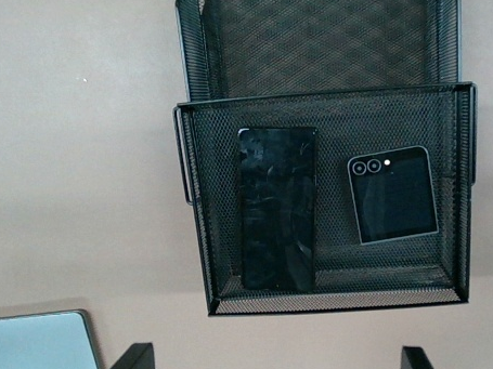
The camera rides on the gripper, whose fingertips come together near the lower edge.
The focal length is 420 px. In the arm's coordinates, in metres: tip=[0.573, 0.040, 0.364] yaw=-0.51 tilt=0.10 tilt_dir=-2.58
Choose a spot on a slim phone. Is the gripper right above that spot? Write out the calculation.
Slim phone: pixel (277, 208)
Where the gripper would land: (306, 219)
Error right in the image ~ -0.026 m
Error up in the image ~ 0.011 m
Image right, in the arm's axes = (cos(yaw), sin(yaw)) = (cos(-0.51), sin(-0.51)) = (0.873, -0.488)
Image up, in the arm's axes = (-sin(yaw), cos(yaw)) = (0.488, 0.873)
Move = error right * image right + error up * image up = -0.026 * (0.873, -0.488) + 0.011 * (0.488, 0.873) = (-0.017, 0.022) m
Target = tip + move = (0.573, 0.040) + (-0.017, 0.022) = (0.556, 0.062) m
Distance to move = sqrt((-0.017)**2 + 0.022**2) = 0.028 m
Lined up (within 0.02 m)? 0.028 >= 0.02, so no
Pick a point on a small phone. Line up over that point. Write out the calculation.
Small phone: pixel (393, 195)
Where the gripper would land: (306, 219)
Error right in the image ~ 0.080 m
Error up in the image ~ 0.023 m
Image right, in the arm's axes = (cos(yaw), sin(yaw)) = (cos(-0.51), sin(-0.51)) = (0.873, -0.488)
Image up, in the arm's axes = (-sin(yaw), cos(yaw)) = (0.488, 0.873)
Move = error right * image right + error up * image up = 0.080 * (0.873, -0.488) + 0.023 * (0.488, 0.873) = (0.081, -0.019) m
Target = tip + move = (0.573, 0.040) + (0.081, -0.019) = (0.654, 0.021) m
Distance to move = sqrt(0.081**2 + (-0.019)**2) = 0.083 m
Lined up before moving (within 0.02 m)? 0.083 >= 0.02, so no
